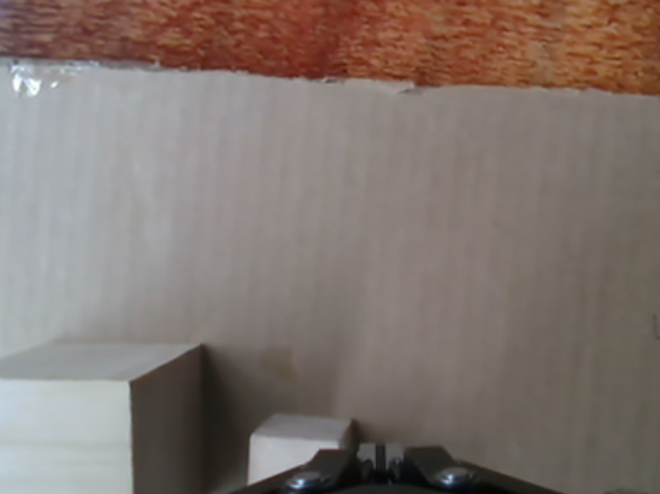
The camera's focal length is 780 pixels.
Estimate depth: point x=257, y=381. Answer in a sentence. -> The depth is 288 millimeters.
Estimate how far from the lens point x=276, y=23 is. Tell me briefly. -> Maybe 288 millimeters.
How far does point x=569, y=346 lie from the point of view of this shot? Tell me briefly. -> Around 266 millimeters.
